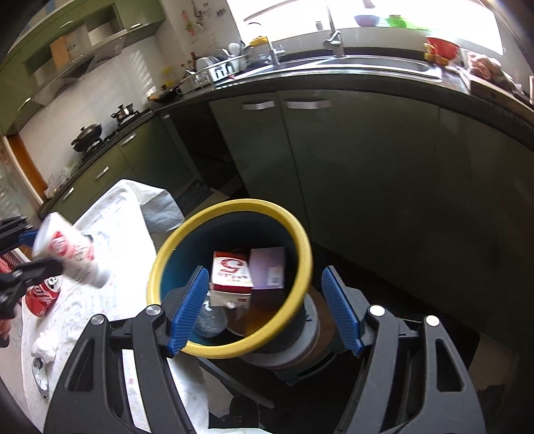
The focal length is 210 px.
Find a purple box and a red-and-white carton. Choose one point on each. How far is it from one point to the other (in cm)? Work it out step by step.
Purple box: at (267, 267), depth ≈ 29.0 cm
Red-and-white carton: at (231, 272), depth ≈ 27.5 cm
Offset in the image plane ≈ 5.0 cm
Depth offset = 29.0 - 27.5 = 1.5 cm
Straight-line distance = √(offset in the image plane² + depth offset²) = √(5.0² + 1.5²) = 5.2 cm
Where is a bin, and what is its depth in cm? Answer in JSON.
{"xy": [230, 349], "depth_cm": 16.5}
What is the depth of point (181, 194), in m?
1.677
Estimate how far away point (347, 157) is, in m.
0.461
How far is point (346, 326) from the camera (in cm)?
7.3
